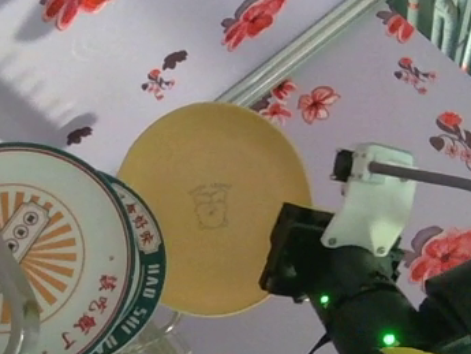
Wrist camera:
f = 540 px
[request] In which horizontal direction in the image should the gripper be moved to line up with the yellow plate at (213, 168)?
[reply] right
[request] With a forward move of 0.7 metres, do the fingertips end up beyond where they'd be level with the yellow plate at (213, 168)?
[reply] yes
